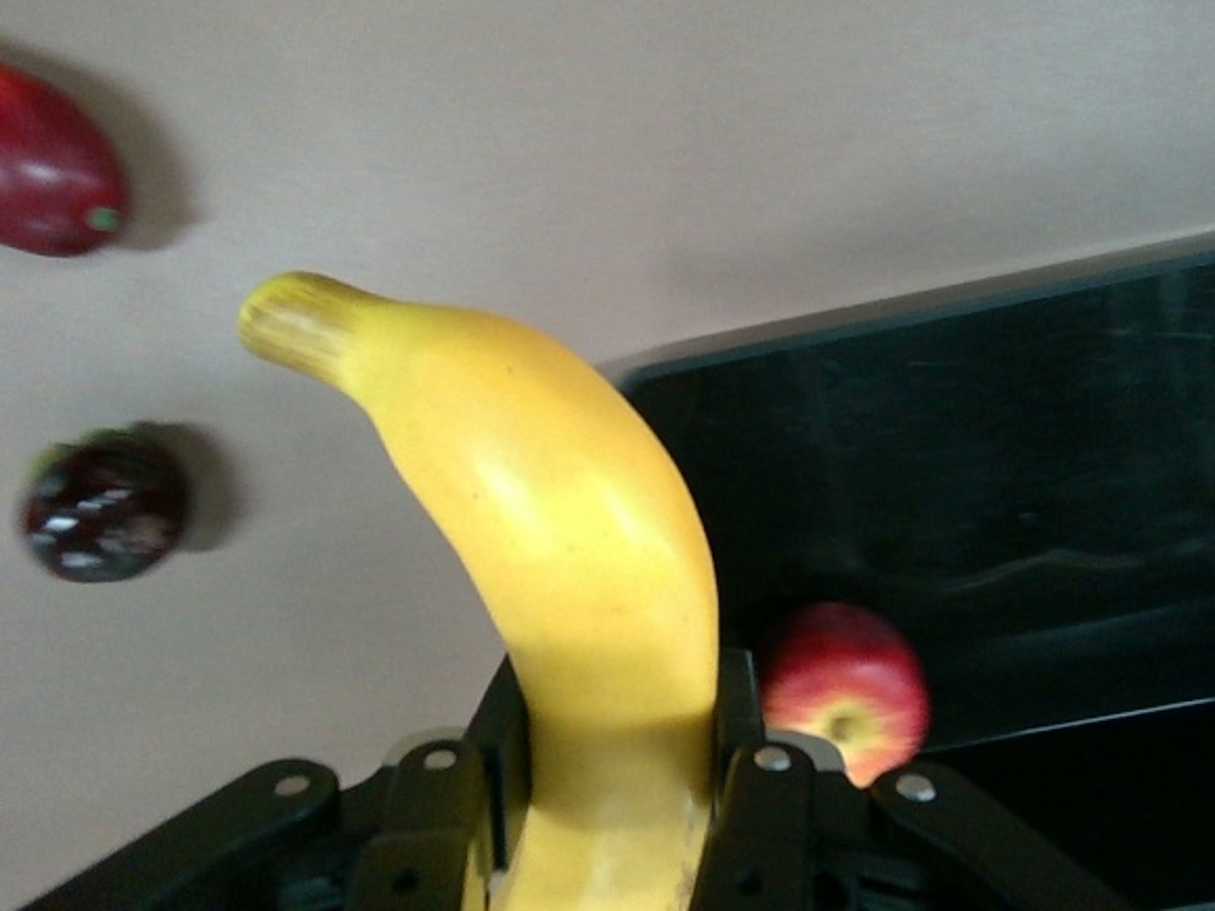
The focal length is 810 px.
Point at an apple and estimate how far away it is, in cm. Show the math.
Position in the image: (841, 675)
Endpoints: (771, 637), (925, 738)
Size in the image = √((925 − 771)² + (738 − 637)²) = 184 px
Real size ≈ 7.3 cm
Distance from the camera = focal length × real size / size in the image = 810 × 7.3 / 184 = 32.1 cm
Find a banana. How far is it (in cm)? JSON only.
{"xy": [566, 512], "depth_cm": 12.2}
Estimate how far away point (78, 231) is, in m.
0.307
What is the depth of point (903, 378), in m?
0.352
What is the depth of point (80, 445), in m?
0.334
